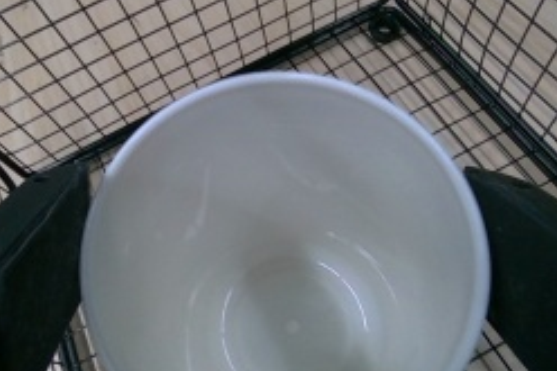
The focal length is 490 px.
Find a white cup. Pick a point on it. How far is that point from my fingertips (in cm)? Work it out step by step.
Where the fingertips would meet: at (262, 183), depth ≈ 11.2 cm
White cup: at (286, 257), depth ≈ 12.4 cm
Forward = object depth - fingertip depth = 12.4 - 11.2 = 1.2 cm
Right of the fingertips ≈ 0.7 cm
Down from the fingertips ≈ 2.0 cm
Total distance = sqrt(forward^2 + right^2 + down^2) = sqrt(1.2^2 + 0.7^2 + 2.0^2) = 2.4 cm
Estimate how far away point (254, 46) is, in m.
0.255
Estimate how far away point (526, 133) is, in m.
0.198
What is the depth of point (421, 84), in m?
0.223
